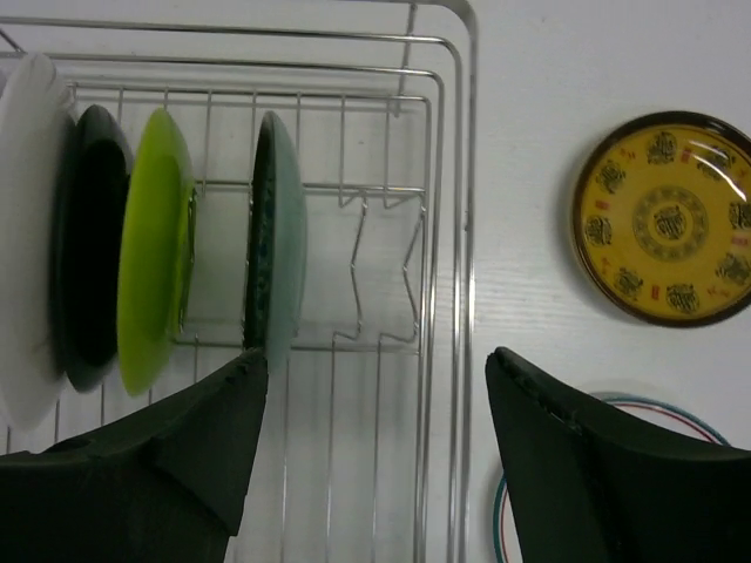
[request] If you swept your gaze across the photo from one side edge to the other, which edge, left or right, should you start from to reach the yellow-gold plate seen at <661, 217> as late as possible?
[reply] left
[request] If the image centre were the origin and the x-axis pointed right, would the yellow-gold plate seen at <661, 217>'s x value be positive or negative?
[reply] positive
